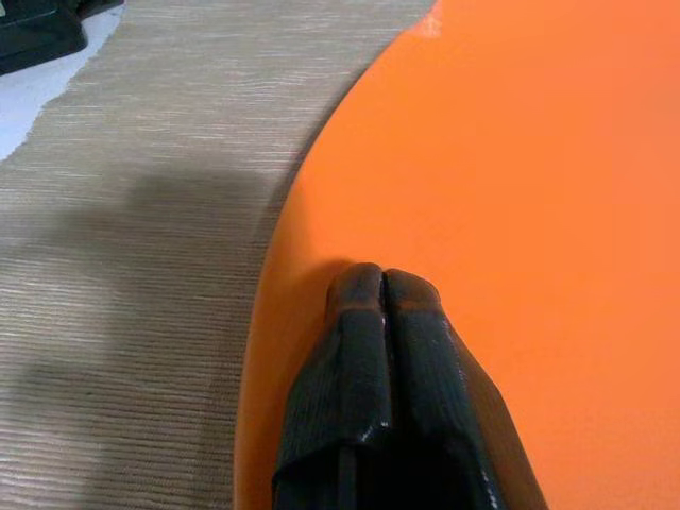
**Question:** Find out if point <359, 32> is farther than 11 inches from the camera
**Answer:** Nope

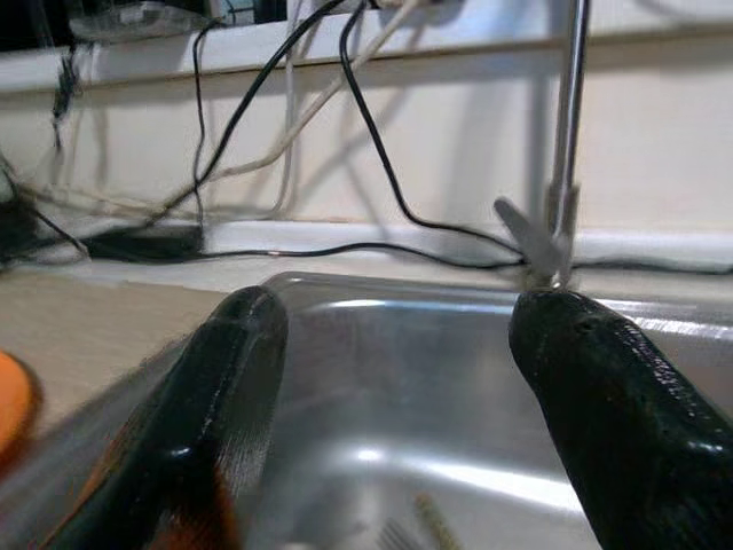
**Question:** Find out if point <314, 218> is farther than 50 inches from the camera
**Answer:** Nope

